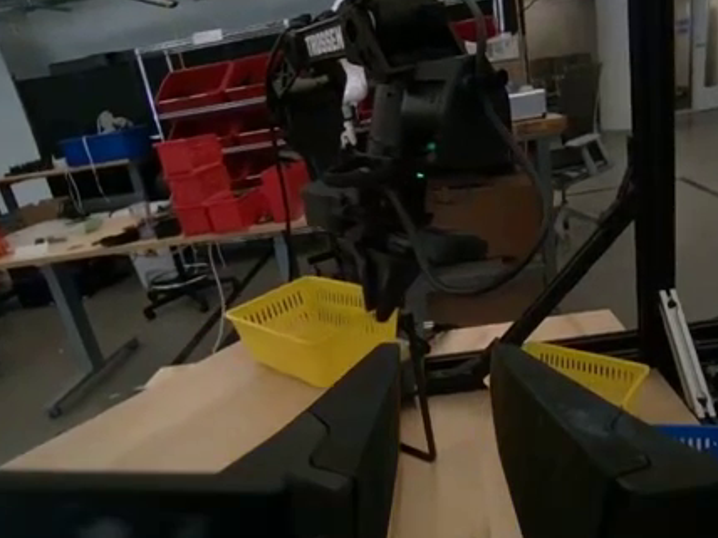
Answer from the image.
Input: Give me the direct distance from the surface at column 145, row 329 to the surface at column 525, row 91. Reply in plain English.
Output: About 2.68 m, straight-line.
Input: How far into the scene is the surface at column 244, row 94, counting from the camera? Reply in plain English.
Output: 3.75 m from the camera.
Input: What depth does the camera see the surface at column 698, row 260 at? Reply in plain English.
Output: 2.92 m or so.
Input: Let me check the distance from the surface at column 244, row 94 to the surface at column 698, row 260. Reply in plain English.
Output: About 3.04 m.
